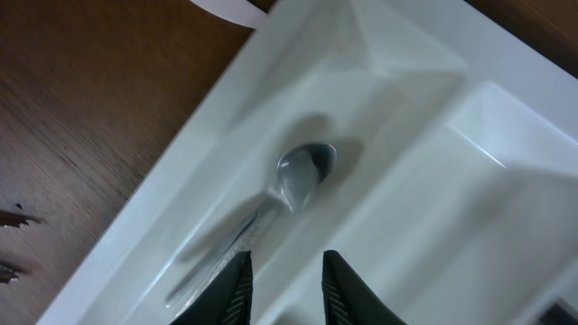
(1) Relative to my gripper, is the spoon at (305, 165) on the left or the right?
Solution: right
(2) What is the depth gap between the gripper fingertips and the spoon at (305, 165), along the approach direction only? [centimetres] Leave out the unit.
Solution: 9.6
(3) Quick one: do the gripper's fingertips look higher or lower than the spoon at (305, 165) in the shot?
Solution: lower
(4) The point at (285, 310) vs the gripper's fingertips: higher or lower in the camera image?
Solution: lower
